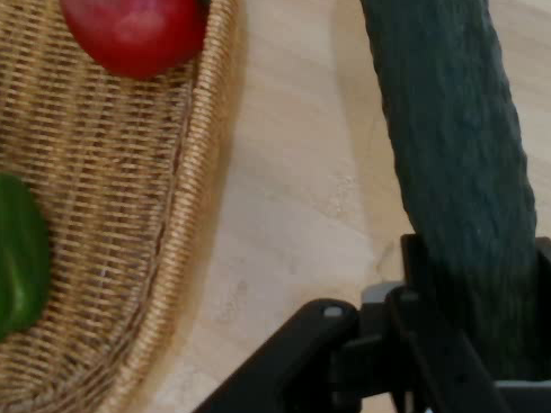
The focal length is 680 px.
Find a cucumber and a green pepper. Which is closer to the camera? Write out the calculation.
Cucumber: pixel (445, 114), depth ≈ 16.2 cm
Green pepper: pixel (17, 253), depth ≈ 32.9 cm
Depths: 16.2 < 32.9
Closer to the camera: cucumber
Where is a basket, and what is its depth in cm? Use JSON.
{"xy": [209, 169], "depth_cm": 30.6}
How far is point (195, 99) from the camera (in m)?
0.29
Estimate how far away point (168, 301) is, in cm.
27.8
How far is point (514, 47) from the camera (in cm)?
35.6
